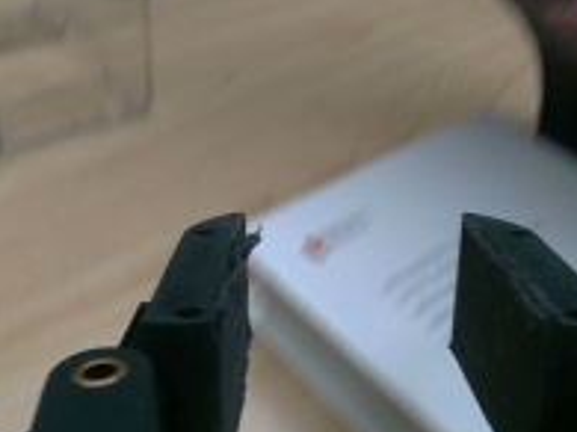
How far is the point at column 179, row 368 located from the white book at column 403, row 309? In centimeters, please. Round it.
14
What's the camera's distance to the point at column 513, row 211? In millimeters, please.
238
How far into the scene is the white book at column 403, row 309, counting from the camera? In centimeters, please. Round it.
20
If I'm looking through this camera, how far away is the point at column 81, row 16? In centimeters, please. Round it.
35
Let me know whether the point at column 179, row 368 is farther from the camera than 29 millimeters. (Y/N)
Y.
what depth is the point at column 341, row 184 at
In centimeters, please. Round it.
24
